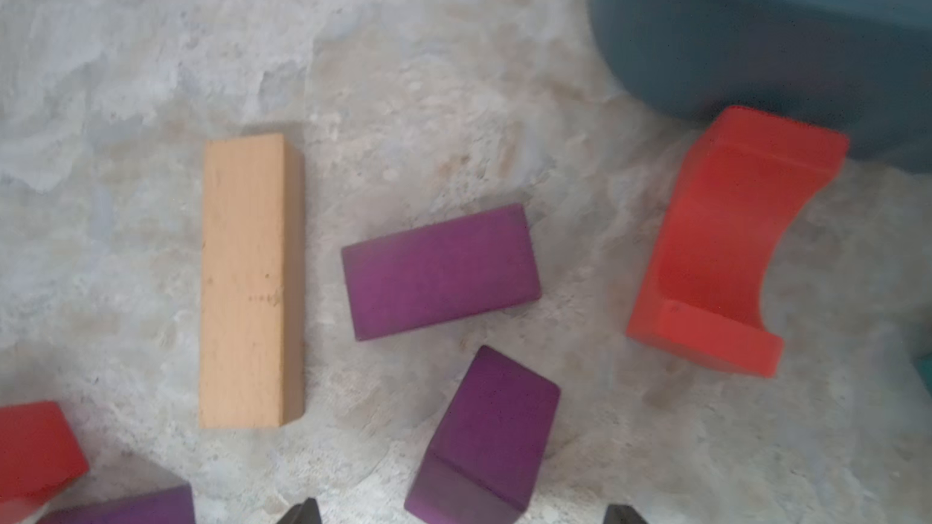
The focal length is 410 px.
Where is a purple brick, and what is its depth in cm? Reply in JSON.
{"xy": [451, 270], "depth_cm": 12.5}
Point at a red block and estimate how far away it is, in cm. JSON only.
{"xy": [0, 459], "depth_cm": 12.5}
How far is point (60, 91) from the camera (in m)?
0.160
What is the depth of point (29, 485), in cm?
12.7
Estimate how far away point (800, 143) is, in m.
0.103
